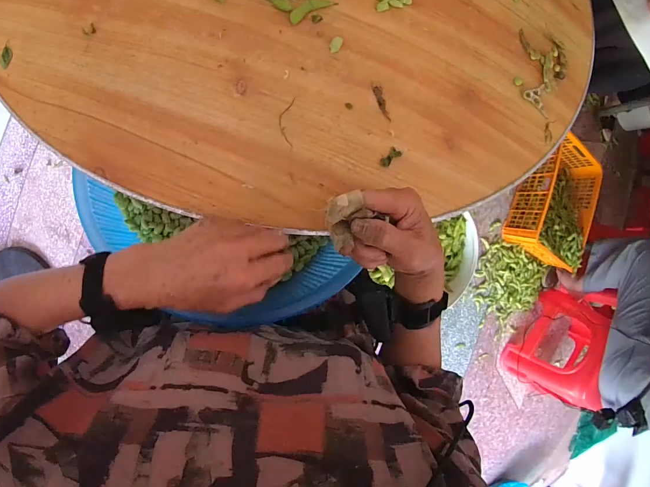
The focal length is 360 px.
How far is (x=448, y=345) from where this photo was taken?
4.224 feet

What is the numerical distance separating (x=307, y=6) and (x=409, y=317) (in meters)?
0.355

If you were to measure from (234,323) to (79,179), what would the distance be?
10.01 inches

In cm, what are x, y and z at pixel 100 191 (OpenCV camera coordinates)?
(-28.6, -6.1, 39.1)

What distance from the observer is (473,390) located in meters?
1.379

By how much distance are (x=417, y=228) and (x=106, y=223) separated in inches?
13.91

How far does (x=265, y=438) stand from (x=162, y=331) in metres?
0.155

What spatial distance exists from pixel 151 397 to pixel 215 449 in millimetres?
71

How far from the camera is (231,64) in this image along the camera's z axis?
12.62 inches

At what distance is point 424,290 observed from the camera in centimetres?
37.0

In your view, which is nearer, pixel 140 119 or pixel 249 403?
pixel 249 403

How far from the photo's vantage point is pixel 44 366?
23.9 cm

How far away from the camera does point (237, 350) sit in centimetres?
30.9

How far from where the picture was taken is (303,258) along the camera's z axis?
51.3cm

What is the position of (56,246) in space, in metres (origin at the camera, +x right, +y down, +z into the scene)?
(-0.882, 0.043, 0.949)

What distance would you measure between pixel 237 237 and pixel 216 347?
10.3cm

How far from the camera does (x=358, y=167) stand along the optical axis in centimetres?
36.1

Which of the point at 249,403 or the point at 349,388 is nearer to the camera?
the point at 249,403

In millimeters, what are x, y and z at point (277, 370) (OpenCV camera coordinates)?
(-37, 114, 304)

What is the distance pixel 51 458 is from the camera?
15.9 cm
